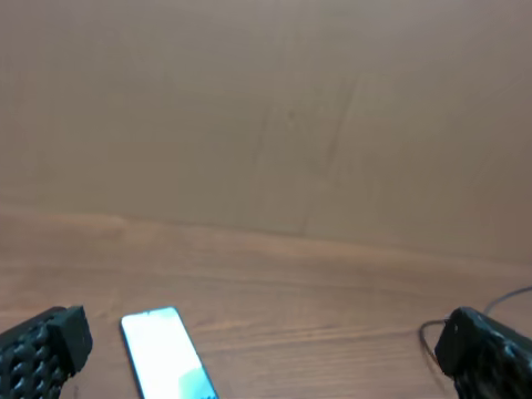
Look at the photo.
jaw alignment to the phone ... Left 8.7 cm and down 28.0 cm.
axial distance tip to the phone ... 20.1 cm.
